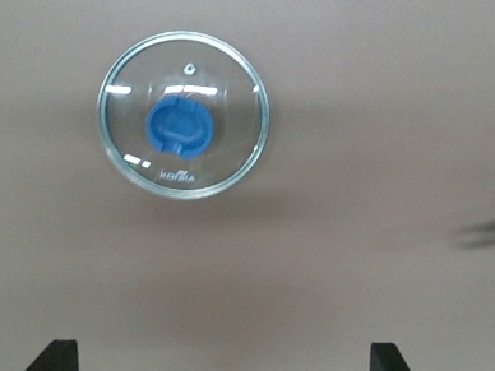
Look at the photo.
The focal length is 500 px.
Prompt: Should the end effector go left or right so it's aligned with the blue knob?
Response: left

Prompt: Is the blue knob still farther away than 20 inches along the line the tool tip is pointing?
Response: no

